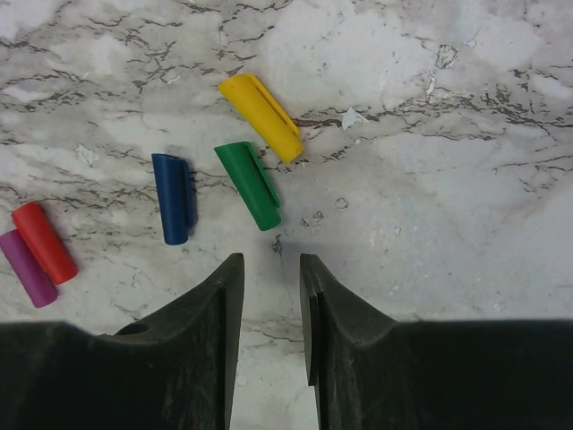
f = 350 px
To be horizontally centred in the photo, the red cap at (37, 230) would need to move right.
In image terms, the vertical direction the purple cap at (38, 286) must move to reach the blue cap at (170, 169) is up.
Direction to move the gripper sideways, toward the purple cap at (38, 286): left.
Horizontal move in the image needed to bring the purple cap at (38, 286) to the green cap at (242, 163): right.
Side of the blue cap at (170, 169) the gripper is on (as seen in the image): right
